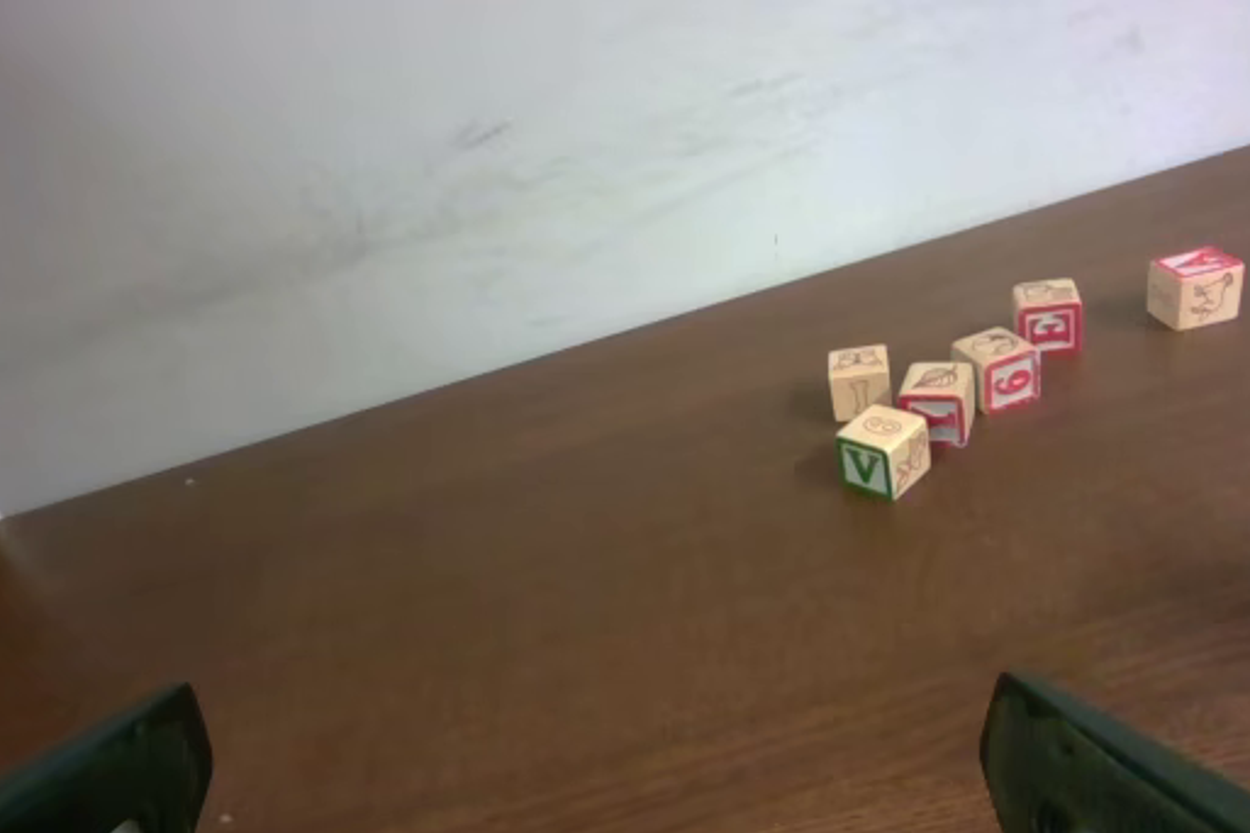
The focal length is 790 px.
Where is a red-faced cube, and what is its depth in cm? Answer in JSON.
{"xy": [1046, 300], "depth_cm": 41.6}
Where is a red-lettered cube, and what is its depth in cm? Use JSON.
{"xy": [936, 393], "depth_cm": 37.5}
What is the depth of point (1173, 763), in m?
0.072
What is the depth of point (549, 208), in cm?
58.0
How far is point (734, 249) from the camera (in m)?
0.604
